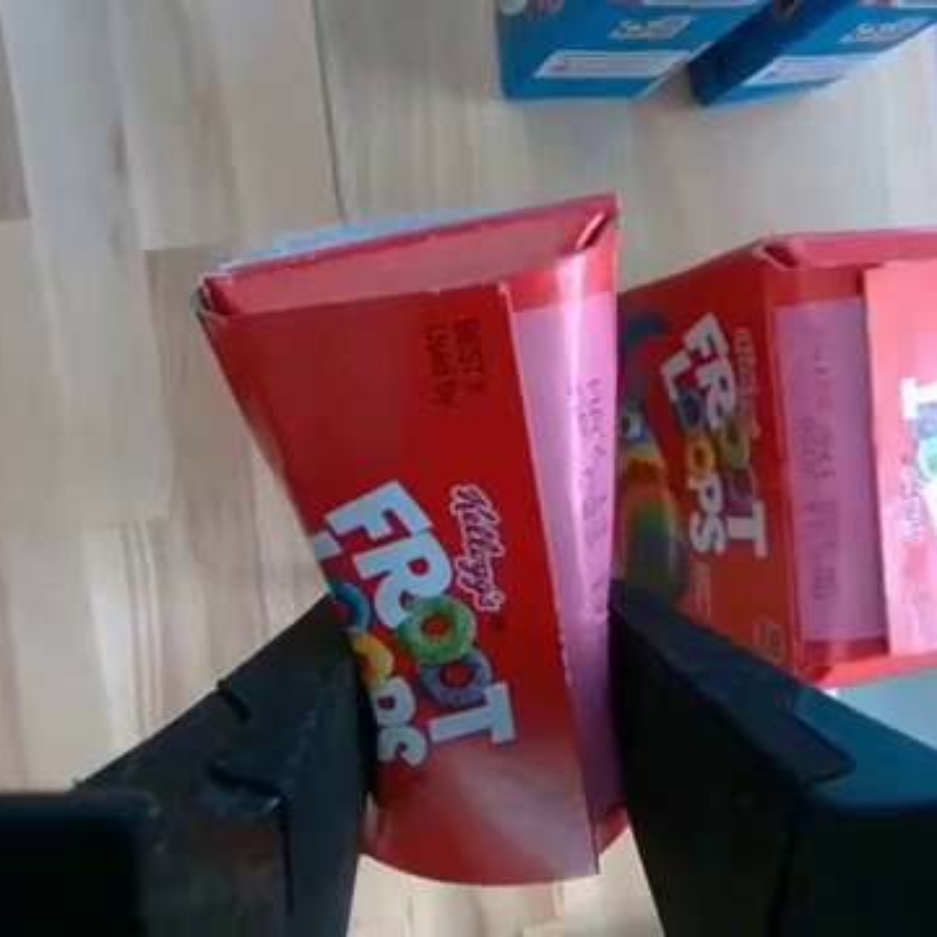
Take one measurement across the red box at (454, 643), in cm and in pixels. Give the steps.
Real size ≈ 6.9 cm
Endpoints: (403, 229), (484, 883)
Size in the image = √((484 - 403)² + (883 - 229)²) = 659 px
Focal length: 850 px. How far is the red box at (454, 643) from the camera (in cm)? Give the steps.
Depth = focal length × real size / size in the image = 850 × 6.9 / 659 = 8.9 cm
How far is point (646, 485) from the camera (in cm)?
18.5
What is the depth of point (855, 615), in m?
0.136
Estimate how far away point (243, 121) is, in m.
0.375
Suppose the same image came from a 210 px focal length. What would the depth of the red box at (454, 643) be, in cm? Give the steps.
Depth = focal length × real size / size in the image = 210 × 6.9 / 659 = 2.2 cm
